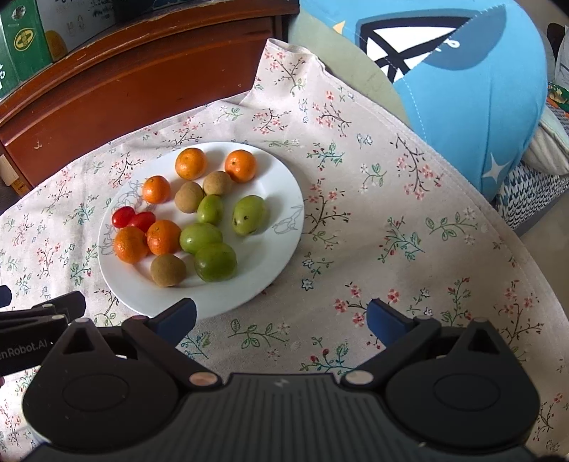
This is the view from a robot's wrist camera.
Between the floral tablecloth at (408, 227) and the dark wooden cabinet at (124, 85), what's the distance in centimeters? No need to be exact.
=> 37cm
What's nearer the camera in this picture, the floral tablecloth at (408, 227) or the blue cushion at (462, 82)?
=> The blue cushion
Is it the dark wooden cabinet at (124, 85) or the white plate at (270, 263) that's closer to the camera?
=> The white plate
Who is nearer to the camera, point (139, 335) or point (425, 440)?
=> Point (425, 440)
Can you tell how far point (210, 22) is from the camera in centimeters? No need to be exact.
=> 23cm
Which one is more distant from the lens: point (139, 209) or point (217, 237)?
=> Point (139, 209)
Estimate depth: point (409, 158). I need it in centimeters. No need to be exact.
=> 19cm
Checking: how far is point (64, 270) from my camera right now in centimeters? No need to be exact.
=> 21cm
